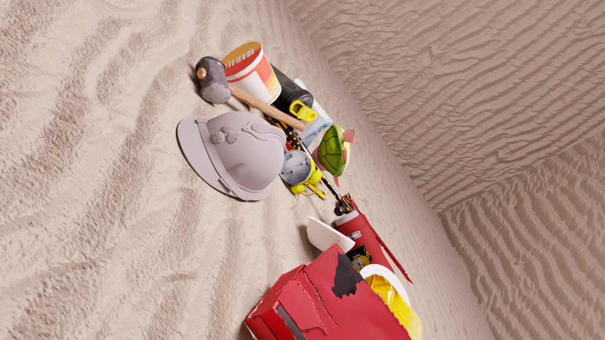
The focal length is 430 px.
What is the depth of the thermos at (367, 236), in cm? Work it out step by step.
Opposite edges: (354, 210), (393, 271)
Real size across the view ≈ 19.7 cm
Apparent size = √((393 − 354)² + (271 − 210)²) = 72 px
Depth = focal length × real size ÷ apparent size = 430 × 19.7 ÷ 72 = 117.7 cm
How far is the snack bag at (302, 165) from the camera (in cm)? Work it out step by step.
Opposite edges: (279, 174), (321, 174)
Real size across the view ≈ 11.2 cm
Apparent size = 321 − 279 = 42 px
Depth = focal length × real size ÷ apparent size = 430 × 11.2 ÷ 42 = 114.7 cm
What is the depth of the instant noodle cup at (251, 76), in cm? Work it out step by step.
Opposite edges: (242, 44), (270, 104)
Real size across the view ≈ 16.2 cm
Apparent size = √((270 − 242)² + (104 − 44)²) = 66 px
Depth = focal length × real size ÷ apparent size = 430 × 16.2 ÷ 66 = 105.5 cm
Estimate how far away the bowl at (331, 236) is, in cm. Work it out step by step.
Opposite edges: (307, 224), (350, 250)
Real size across the view ≈ 11.1 cm
Apparent size = √((350 − 307)² + (250 − 224)²) = 50 px
Depth = focal length × real size ÷ apparent size = 430 × 11.1 ÷ 50 = 95.5 cm
